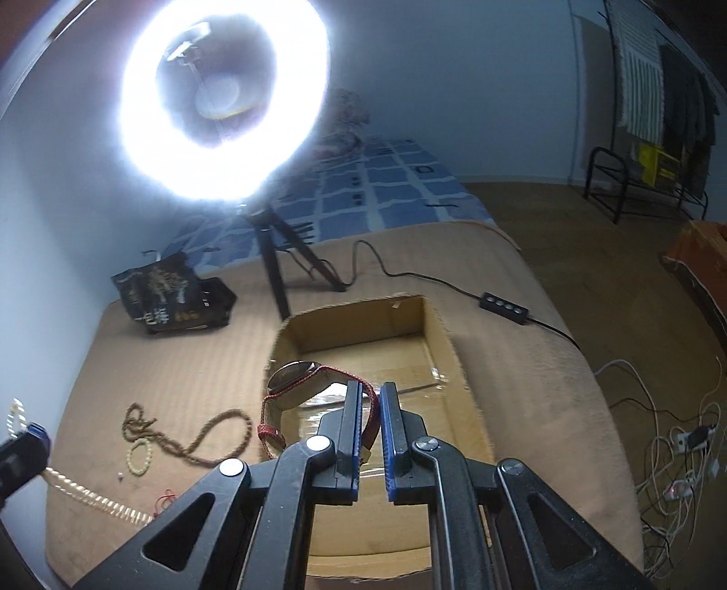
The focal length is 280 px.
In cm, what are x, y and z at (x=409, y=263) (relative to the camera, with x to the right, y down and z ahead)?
(7.2, -8.6, 45.1)

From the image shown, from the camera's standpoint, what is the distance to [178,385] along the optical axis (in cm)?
34.3

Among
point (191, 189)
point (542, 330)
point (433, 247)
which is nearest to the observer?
point (191, 189)

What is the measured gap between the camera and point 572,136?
45.96 inches

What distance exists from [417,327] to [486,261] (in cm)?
20.1

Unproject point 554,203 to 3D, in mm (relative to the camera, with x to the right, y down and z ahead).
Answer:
(1069, -637, 1229)

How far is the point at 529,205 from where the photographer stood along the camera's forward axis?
123.2 centimetres

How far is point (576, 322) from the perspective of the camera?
0.695 metres

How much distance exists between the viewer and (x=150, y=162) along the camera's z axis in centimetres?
22.7

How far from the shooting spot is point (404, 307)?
311 millimetres

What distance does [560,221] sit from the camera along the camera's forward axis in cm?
109.4

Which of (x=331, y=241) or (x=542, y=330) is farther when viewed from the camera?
(x=331, y=241)

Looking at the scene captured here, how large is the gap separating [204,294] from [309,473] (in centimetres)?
38.7

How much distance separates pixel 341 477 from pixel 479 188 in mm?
1708

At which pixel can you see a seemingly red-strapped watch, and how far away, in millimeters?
(296, 375), 134 millimeters

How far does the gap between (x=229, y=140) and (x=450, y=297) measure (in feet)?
1.135

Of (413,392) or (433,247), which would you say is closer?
(413,392)

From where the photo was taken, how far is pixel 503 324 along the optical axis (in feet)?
1.093
